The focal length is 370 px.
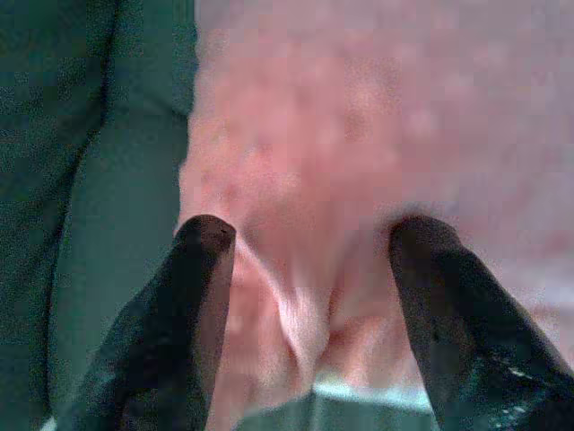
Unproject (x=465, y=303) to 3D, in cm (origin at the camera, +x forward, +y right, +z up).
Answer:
(6.4, 3.1, -1.6)

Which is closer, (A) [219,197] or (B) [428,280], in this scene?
(B) [428,280]

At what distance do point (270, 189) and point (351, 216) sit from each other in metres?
0.03

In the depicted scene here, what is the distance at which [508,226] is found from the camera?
10.3 cm

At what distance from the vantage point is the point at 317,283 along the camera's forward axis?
0.10m

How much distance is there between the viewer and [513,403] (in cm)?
5.5

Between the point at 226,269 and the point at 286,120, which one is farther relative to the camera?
the point at 286,120

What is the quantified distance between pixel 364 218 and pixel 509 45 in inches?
3.20

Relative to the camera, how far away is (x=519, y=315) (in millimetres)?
62

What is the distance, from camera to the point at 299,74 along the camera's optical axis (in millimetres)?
121

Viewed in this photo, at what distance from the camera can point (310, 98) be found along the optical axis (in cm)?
11.5

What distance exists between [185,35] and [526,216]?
21.2cm

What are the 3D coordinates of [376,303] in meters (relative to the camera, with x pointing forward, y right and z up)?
(0.103, 0.024, -0.025)

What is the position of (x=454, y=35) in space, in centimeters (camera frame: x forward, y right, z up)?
(12.1, 5.5, 6.0)

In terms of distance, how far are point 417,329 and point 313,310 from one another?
0.03m

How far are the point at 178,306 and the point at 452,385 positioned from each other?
0.167ft

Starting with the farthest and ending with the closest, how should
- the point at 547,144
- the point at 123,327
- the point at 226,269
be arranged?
the point at 547,144, the point at 226,269, the point at 123,327

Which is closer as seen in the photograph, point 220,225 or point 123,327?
point 123,327

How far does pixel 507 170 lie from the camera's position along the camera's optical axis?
104mm

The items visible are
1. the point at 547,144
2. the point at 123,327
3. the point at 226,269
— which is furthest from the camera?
the point at 547,144

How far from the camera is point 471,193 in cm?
10.3

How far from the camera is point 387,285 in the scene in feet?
0.33

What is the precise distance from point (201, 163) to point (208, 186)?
0.051 ft
